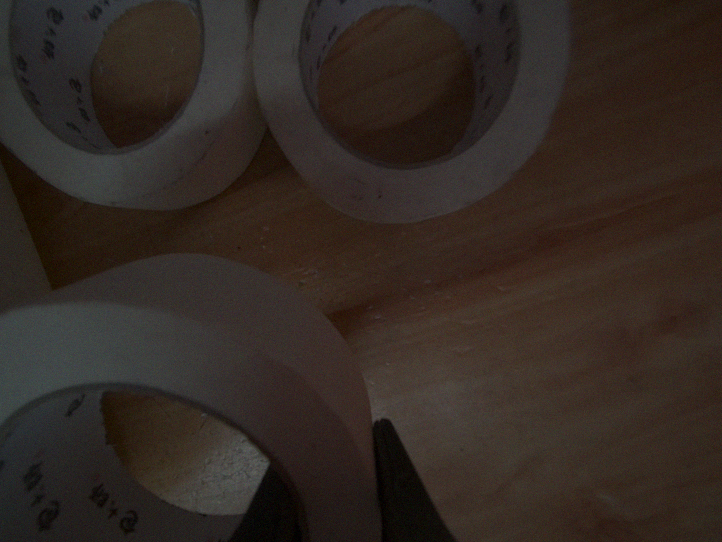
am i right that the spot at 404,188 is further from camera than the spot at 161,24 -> No.
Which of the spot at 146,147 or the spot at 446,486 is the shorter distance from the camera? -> The spot at 146,147.
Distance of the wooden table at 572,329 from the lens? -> 16.3 centimetres.
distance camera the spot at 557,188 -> 15.6 centimetres.
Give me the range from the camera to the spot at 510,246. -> 15.8 centimetres.
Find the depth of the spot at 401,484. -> 6.9 centimetres.
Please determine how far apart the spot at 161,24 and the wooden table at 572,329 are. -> 25.3 centimetres.
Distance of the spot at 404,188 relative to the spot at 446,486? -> 15.0 centimetres.
